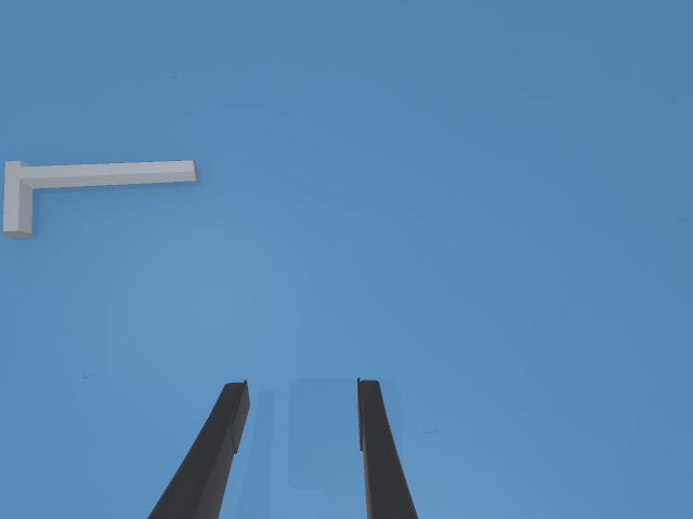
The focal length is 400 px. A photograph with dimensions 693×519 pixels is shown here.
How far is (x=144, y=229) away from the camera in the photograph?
146mm

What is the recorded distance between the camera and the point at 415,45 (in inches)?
7.33

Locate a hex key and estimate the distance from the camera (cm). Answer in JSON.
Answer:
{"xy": [75, 177], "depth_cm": 13.9}

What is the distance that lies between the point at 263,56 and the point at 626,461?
0.726 ft

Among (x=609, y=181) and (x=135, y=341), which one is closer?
(x=135, y=341)

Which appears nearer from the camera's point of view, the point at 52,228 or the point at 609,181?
the point at 52,228

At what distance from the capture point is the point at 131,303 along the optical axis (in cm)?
13.9

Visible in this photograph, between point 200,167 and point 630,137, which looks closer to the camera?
point 200,167

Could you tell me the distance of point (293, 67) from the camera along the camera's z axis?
0.564ft

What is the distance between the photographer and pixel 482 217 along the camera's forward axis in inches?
6.80

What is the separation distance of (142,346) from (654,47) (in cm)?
28.5

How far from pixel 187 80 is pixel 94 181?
0.055 meters

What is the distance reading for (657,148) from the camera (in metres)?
0.200

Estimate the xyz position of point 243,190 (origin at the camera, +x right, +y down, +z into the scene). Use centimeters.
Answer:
(-4.0, -2.7, 15.6)

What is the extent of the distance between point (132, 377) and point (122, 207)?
6.0 centimetres

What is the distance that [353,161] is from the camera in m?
0.167

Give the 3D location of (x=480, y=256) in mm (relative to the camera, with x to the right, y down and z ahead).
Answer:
(56, -1, 168)

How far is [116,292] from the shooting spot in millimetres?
139
